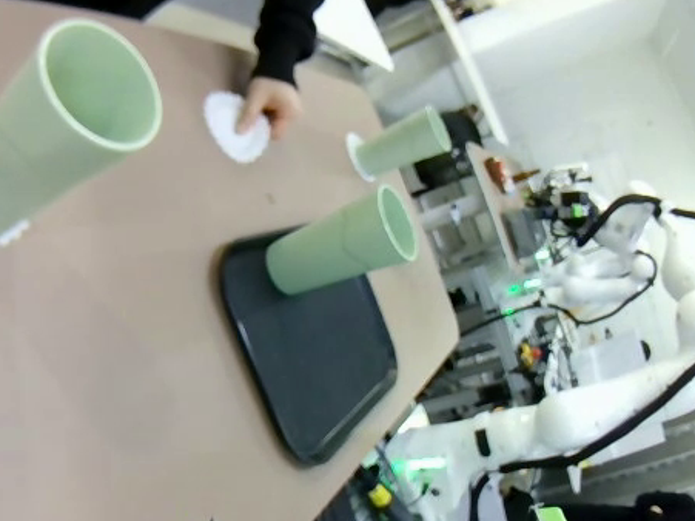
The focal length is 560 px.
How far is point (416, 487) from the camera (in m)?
1.064
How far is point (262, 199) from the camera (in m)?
0.678
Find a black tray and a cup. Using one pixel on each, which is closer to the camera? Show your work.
Black tray: at (316, 347), depth ≈ 69.3 cm
Cup: at (369, 235), depth ≈ 56.3 cm
Depths: 56.3 < 69.3
Closer to the camera: cup
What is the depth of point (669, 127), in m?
4.034
